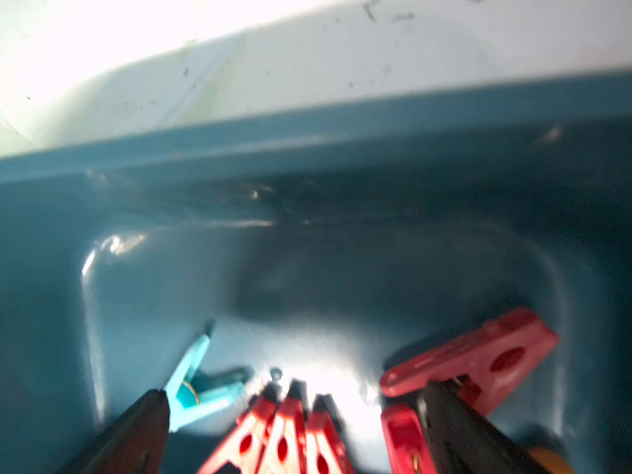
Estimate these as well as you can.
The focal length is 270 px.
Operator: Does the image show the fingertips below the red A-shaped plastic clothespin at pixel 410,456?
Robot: No.
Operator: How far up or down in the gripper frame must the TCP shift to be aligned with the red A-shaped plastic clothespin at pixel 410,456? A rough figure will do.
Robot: 2 cm down relative to the gripper axis.
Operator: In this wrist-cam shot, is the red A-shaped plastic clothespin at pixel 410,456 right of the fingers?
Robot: yes
